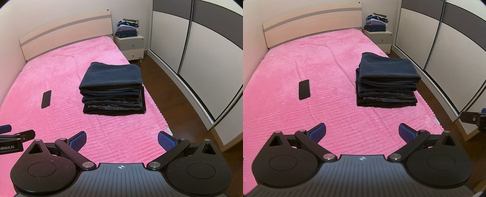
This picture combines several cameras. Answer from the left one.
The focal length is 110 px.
What's the distance from my viewpoint to the black phone at (46, 98)? Answer: ~718 mm
What distance separates the nightstand at (132, 45) from the camera? Answer: ~1636 mm
Is the gap between the camera and point (130, 134) smaller than 1000 mm? Return a boolean. Answer: true
Give me the depth of the wooden floor strip at (174, 98). Answer: ~1376 mm
